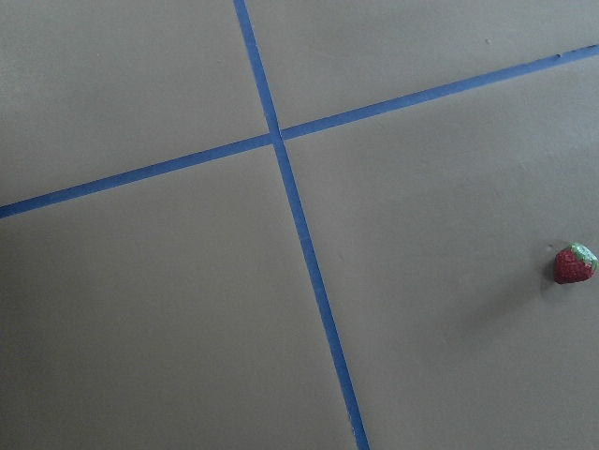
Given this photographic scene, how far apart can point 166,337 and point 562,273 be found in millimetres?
341

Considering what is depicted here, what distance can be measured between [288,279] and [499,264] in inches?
7.28

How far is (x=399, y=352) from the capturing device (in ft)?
1.238

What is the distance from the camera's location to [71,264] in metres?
0.378

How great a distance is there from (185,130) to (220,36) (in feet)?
0.298

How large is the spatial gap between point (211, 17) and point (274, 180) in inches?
6.22

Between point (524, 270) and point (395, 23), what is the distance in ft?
0.812

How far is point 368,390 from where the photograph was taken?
14.79 inches

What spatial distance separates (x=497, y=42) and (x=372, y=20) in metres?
0.114

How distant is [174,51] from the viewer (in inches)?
15.30

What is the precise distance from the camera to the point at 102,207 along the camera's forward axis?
1.248ft

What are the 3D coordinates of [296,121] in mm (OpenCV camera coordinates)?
(-3, -94, 387)

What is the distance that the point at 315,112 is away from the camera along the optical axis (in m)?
0.387

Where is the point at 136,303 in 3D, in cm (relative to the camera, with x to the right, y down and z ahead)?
(-14.2, 6.5, 37.7)

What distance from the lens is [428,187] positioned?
0.385 m

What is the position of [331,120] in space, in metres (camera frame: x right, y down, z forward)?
(0.028, -0.095, 0.387)

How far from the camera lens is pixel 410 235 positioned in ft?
1.255

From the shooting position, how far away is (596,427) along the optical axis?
14.80 inches
